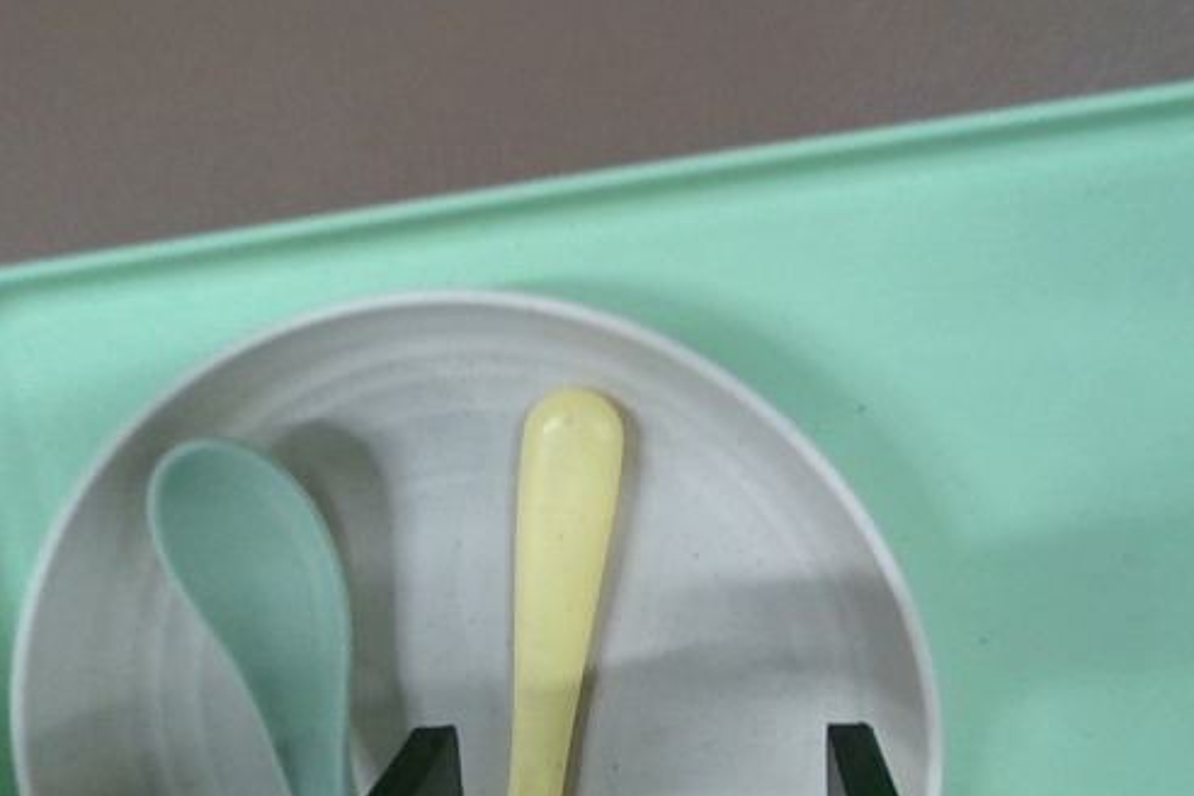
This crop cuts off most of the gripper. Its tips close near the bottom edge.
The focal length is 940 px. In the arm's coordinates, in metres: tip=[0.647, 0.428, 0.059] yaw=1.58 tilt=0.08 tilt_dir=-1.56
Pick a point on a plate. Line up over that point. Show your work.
Plate: pixel (755, 624)
Spot straight below the gripper: (674, 654)
Offset right in the image: about 0.018 m
Offset up in the image: about 0.008 m
Image right, in the arm's axes = (cos(yaw), sin(yaw)) = (cos(1.58), sin(1.58)) = (-0.009, 1.000)
Image up, in the arm's axes = (-sin(yaw), cos(yaw)) = (-1.000, -0.009)
Move = offset right * image right + offset up * image up = 0.018 * (-0.009, 1.000) + 0.008 * (-1.000, -0.009) = (-0.008, 0.018) m
Goal = tip + move = (0.647, 0.428) + (-0.008, 0.018) = (0.639, 0.446) m
Length of the move = sqrt((-0.008)^2 + 0.018^2) = 0.01970 m
Lined up to begin with (within 0.02 m)? 0.01970 < 0.02, so yes
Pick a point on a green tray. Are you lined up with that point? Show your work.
Green tray: pixel (1127, 355)
Spot straight below the gripper: (674, 654)
Offset right in the image: about 0.101 m
Offset up in the image: about 0.067 m
Image right, in the arm's axes = (cos(yaw), sin(yaw)) = (cos(1.58), sin(1.58)) = (-0.009, 1.000)
Image up, in the arm's axes = (-sin(yaw), cos(yaw)) = (-1.000, -0.009)
Move = offset right * image right + offset up * image up = 0.101 * (-0.009, 1.000) + 0.067 * (-1.000, -0.009) = (-0.068, 0.100) m
Goal = tip + move = (0.647, 0.428) + (-0.068, 0.100) = (0.579, 0.528) m
Length of the move = sqrt((-0.068)^2 + 0.100^2) = 0.121 m
Lined up (within 0.02 m)? 0.121 >= 0.02, so no
